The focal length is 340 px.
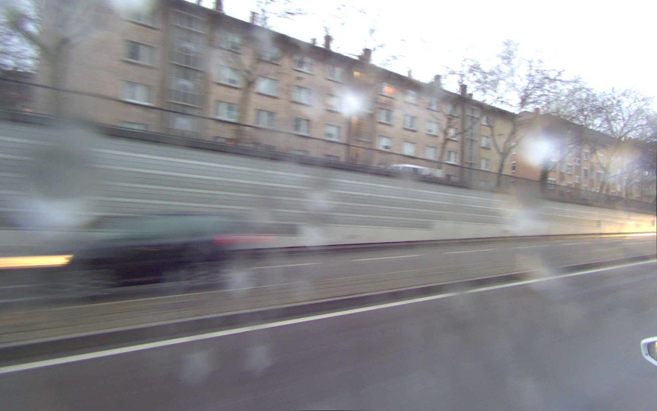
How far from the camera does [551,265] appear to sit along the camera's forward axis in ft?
26.4

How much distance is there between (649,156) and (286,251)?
55.8m

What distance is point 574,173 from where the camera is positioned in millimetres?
55187

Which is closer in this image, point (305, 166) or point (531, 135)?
point (305, 166)

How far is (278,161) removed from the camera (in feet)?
46.7

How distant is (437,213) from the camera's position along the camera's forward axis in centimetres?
1913

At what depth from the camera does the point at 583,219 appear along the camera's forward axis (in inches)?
1098

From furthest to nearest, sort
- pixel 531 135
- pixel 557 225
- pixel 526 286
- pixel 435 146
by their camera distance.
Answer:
pixel 531 135 > pixel 435 146 > pixel 557 225 > pixel 526 286

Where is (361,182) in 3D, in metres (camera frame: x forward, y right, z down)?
(16.45, 1.50, -1.22)

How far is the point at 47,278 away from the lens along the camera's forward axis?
407 inches

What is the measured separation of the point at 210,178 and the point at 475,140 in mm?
37382

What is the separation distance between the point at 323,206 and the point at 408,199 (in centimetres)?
516

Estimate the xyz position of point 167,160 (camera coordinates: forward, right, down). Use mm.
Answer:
(12090, -5864, -1635)

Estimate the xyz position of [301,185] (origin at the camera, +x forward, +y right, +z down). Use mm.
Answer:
(14823, -1273, -973)

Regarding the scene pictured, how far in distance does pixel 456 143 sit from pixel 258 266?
38.3 m

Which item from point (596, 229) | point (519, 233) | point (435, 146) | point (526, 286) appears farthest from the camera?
point (435, 146)

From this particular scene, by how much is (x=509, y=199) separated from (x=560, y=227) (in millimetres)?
6775

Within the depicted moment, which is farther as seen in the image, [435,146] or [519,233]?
[435,146]

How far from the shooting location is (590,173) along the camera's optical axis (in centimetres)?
5732

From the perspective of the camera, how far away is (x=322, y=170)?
15312mm

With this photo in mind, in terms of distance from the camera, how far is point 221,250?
21.9ft

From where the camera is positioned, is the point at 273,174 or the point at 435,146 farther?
the point at 435,146

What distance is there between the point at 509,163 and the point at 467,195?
30068 millimetres
